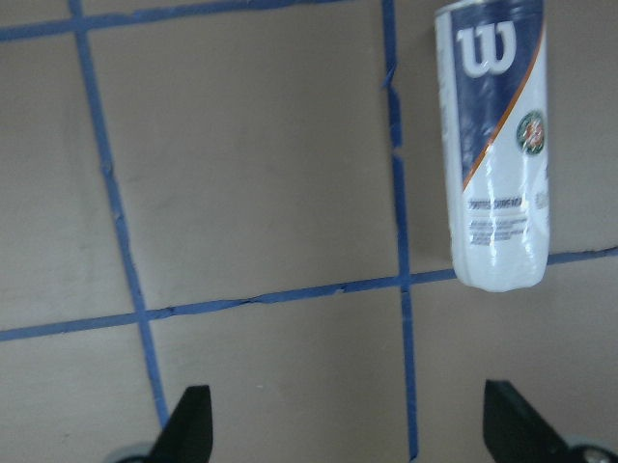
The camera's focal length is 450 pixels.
Query: Give the pixel coordinates of the tennis ball bucket.
Result: (494, 145)
Query: Estimate the camera's range to point (42, 182).
Result: 0.363 m
Query: What's the distance to point (325, 113) from the camera position?
Result: 0.367 m
